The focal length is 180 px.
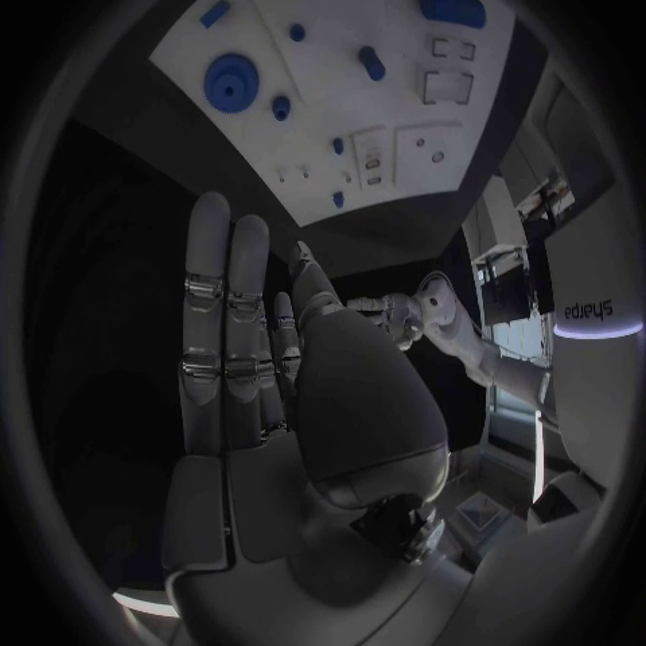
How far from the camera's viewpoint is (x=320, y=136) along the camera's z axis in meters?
0.208

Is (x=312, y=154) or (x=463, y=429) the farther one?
(x=463, y=429)

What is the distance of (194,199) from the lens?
0.854ft

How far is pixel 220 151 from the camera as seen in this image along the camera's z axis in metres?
0.197

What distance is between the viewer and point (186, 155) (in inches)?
7.14

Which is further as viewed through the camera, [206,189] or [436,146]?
[206,189]

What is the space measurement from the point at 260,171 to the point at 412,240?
1.590 ft

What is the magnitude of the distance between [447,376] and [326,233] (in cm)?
104.2

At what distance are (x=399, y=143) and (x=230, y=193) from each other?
0.298 metres

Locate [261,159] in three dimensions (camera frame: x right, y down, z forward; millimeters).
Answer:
(-90, -202, 228)

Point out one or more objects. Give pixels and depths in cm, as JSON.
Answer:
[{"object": "board", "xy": [338, 123], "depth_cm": 19.0}]

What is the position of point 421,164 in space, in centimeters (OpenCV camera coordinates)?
(18.1, -22.4, 24.4)

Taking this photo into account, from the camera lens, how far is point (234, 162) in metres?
0.222

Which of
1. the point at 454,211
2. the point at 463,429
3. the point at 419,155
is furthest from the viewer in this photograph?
the point at 463,429

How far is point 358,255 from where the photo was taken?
0.606 meters

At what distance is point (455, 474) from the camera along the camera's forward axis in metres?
1.737

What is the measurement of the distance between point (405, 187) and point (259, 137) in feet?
0.934

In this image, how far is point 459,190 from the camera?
0.969 feet
